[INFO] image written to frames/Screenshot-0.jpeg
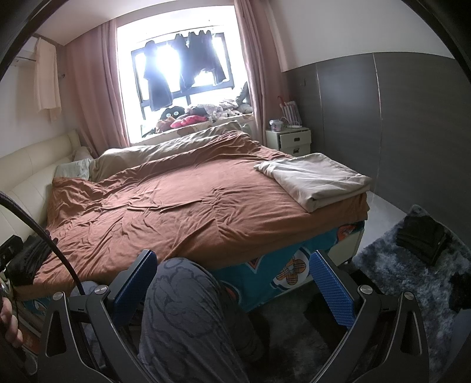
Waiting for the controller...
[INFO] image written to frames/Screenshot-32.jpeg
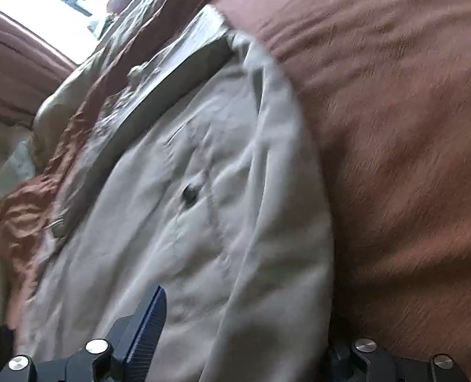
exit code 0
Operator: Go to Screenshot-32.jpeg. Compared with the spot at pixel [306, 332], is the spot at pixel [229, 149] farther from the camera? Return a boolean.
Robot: True
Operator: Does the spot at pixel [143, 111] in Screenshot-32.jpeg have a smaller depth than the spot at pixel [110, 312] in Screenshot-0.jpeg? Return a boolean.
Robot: False
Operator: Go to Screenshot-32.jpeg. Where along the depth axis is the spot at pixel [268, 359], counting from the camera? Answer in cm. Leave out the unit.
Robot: 8.9
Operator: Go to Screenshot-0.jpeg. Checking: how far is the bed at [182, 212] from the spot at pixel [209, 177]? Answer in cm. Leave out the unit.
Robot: 30.4
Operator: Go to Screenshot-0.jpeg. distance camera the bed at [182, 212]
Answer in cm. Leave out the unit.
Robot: 61.8
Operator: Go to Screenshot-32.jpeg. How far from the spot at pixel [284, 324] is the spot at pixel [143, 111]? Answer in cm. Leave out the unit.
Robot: 27.5
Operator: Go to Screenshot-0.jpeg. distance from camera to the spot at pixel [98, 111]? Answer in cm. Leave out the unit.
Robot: 129.6
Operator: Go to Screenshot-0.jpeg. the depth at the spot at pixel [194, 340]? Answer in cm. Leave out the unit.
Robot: 22.6
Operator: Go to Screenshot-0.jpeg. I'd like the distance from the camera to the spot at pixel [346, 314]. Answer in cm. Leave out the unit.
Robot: 6.9
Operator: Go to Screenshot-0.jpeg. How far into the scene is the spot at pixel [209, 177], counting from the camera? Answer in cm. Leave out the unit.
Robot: 87.8
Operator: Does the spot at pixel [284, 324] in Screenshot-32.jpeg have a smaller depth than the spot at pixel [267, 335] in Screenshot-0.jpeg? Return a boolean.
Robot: True
